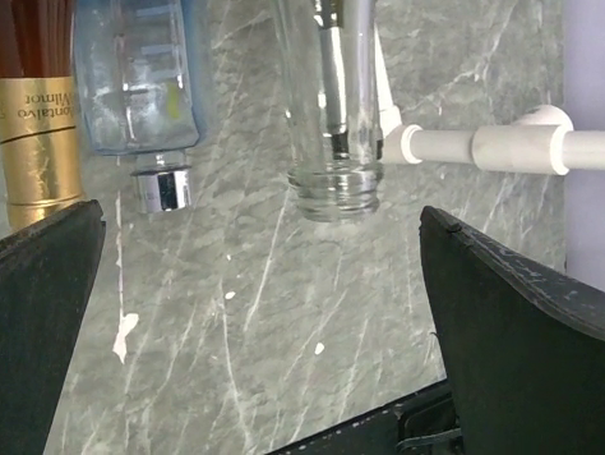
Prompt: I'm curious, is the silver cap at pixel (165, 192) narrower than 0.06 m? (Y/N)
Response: Y

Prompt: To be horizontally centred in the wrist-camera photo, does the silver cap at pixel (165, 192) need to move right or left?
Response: Right

